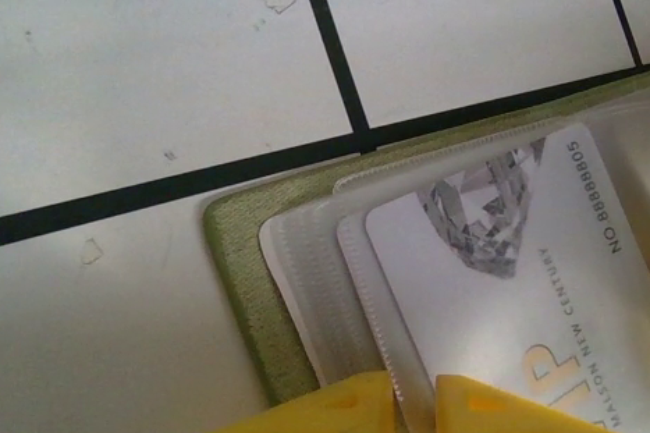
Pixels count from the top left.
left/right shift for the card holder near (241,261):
left 3 centimetres
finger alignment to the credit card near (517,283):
right 2 centimetres and up 1 centimetre
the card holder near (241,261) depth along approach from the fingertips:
1 centimetre
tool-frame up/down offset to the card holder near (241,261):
up 2 centimetres
